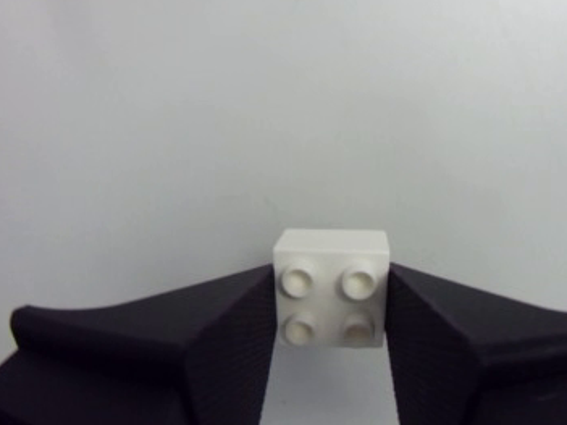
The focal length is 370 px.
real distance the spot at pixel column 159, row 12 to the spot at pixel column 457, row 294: 6.6 inches
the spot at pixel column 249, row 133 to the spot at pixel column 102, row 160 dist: 3.4 inches
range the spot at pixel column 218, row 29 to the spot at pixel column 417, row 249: 4.9 inches
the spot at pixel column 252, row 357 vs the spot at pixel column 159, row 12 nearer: the spot at pixel column 252, row 357
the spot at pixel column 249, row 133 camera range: 5.8 inches
